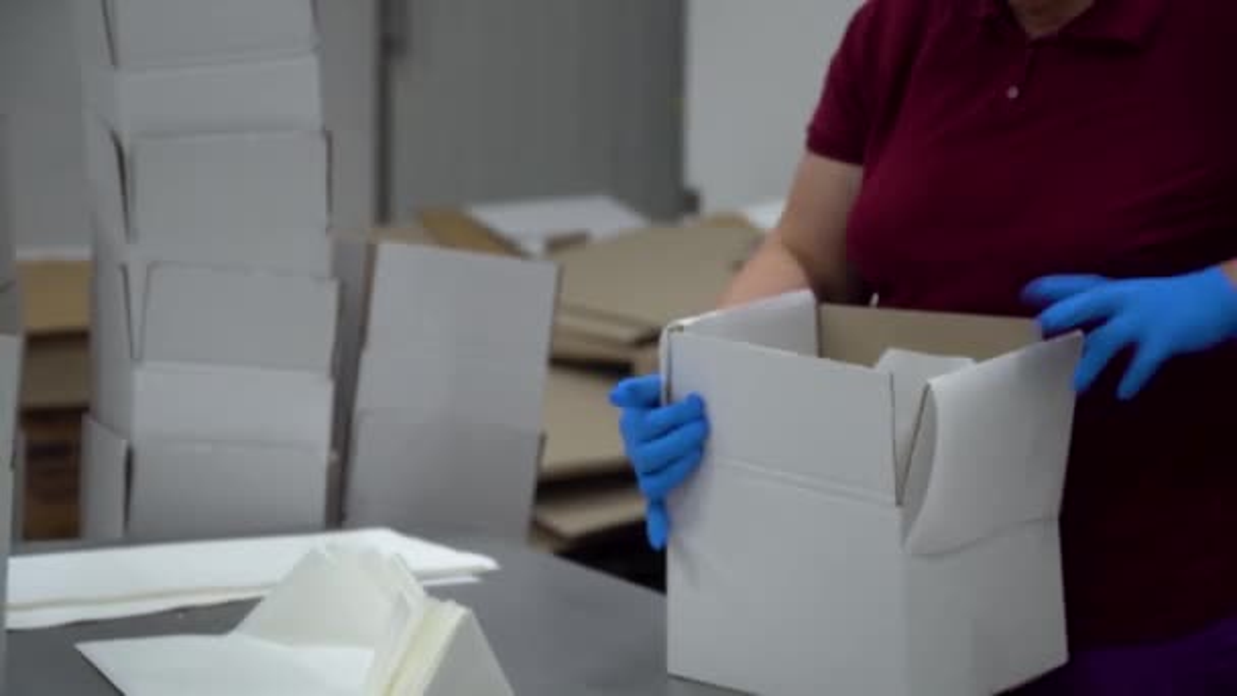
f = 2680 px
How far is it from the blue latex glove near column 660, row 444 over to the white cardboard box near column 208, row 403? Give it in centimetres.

52.6 centimetres.

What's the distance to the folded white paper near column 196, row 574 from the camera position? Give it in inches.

79.6 inches.

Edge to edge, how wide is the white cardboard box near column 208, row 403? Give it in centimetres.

19.5 centimetres.

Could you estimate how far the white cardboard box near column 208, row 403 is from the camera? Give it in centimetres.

216.3 centimetres.

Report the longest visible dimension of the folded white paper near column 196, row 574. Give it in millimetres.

362 millimetres.

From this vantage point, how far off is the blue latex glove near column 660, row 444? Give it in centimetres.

177.9 centimetres.

